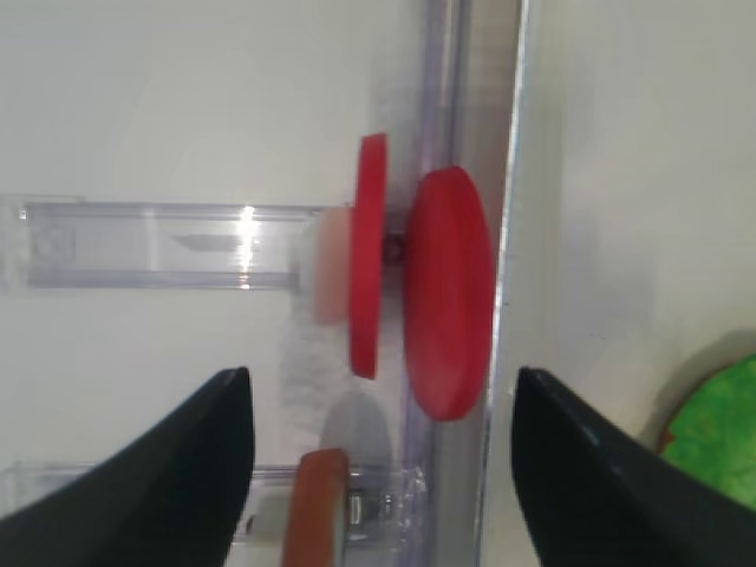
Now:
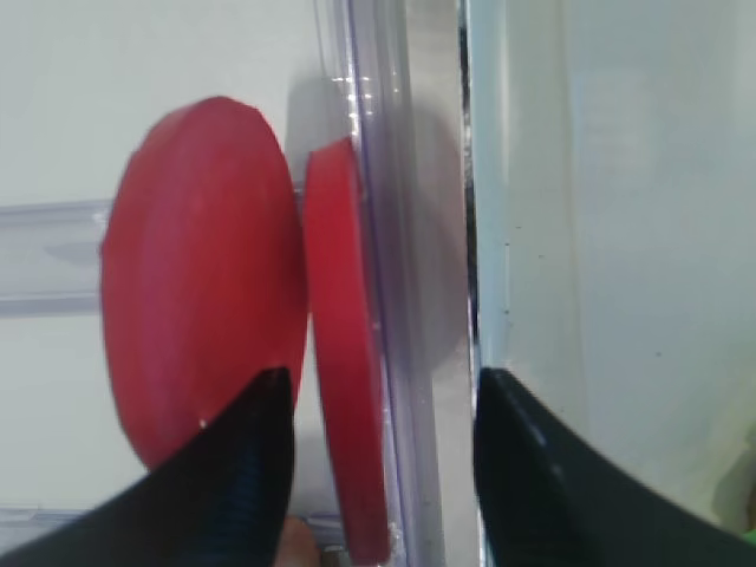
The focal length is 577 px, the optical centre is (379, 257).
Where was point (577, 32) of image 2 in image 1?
[557, 123]
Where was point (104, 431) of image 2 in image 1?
[172, 395]
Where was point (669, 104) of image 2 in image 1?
[609, 172]
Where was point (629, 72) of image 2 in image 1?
[586, 150]
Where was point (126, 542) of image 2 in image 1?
on the gripper
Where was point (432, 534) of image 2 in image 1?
[433, 484]
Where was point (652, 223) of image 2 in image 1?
[598, 248]
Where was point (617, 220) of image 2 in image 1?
[576, 244]
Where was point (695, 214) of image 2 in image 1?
[624, 243]
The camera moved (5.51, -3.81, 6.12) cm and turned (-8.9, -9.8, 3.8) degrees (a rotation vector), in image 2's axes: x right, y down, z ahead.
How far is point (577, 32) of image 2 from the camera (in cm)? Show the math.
Same point in image 1: (557, 123)
Lens distortion: small
With the camera's turn undone = (557, 123) rotated by (8.9, 9.8, -3.8) degrees = (672, -7)
Parallax in x = 672 − 577 = 95 px
Pixels from centre = 672 − 379 = 293 px
Depth = (focal length × move right − pixels from centre × move ahead) / parallax = (577 × 5.51 − 293 × 6.12) / 95 = (3179.27 − 1793.16) / 95 = 1386.11 / 95 = 14.6 cm
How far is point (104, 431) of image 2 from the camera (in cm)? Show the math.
Same point in image 1: (172, 395)
Lens distortion: small
With the camera's turn undone = (172, 395) rotated by (8.9, 9.8, -3.8) degrees = (288, 308)
Parallax in x = 288 − 104 = 184 px
Pixels from centre = 288 − 379 = -91 px
Depth = (focal length × move right − pixels from centre × move ahead) / parallax = (577 × 5.51 − (-91) × 6.12) / 184 = (3179.27 − (-556.92)) / 184 = 3736.19 / 184 = 20.3 cm
